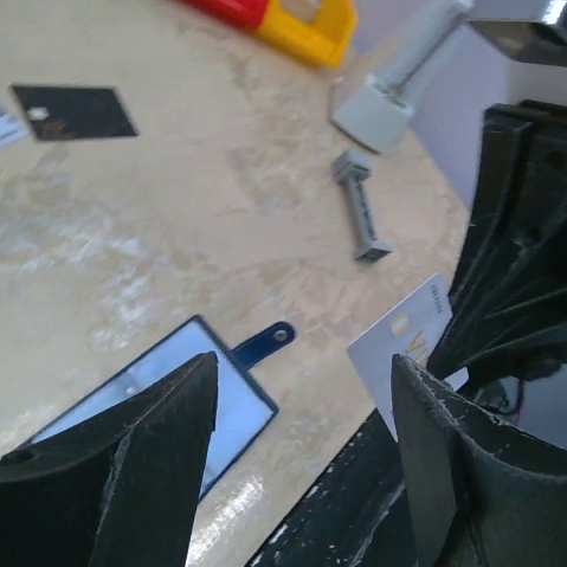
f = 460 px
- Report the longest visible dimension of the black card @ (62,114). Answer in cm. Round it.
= 8
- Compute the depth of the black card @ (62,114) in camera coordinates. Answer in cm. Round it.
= 37
